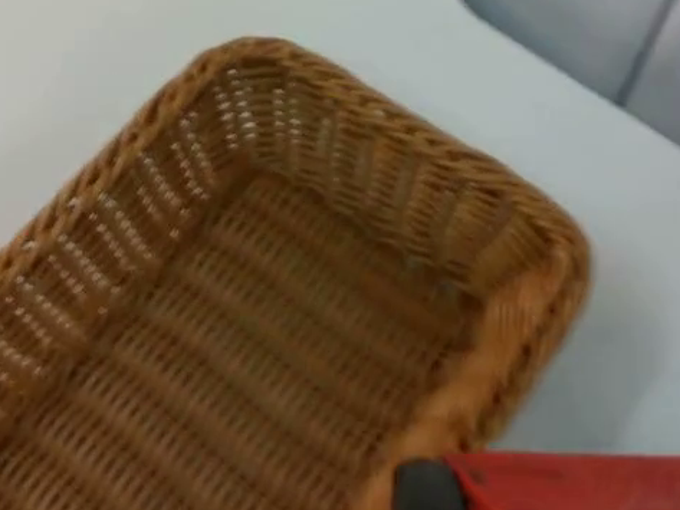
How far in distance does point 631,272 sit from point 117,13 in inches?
11.83

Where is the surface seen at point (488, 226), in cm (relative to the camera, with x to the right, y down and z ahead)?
(6.3, -1.2, 37.6)

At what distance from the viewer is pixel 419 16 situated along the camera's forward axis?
0.48m

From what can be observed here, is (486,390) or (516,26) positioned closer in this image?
(486,390)

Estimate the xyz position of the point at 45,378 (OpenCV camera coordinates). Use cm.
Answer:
(-12.6, 5.3, 37.1)

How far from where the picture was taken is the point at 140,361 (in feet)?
1.25

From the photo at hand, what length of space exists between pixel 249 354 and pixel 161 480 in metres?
0.07

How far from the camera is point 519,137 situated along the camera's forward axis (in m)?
0.45

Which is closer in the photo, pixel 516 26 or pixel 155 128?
pixel 155 128

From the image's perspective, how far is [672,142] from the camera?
0.45m

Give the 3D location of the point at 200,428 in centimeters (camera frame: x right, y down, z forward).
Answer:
(-5.9, 7.4, 36.7)

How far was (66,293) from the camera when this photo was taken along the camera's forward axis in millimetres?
366

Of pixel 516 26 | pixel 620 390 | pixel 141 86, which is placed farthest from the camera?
pixel 516 26

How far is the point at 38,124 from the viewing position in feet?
1.47

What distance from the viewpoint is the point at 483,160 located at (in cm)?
37.0

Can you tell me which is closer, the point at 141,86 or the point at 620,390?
the point at 620,390

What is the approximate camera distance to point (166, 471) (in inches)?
14.10

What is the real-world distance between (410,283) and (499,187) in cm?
6.5

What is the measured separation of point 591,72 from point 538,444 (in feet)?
0.74

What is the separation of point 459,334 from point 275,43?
0.15m

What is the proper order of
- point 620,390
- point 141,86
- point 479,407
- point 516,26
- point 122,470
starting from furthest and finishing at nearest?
1. point 516,26
2. point 141,86
3. point 620,390
4. point 122,470
5. point 479,407

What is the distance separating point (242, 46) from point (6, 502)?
0.715 feet

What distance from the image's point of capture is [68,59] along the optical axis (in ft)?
1.53
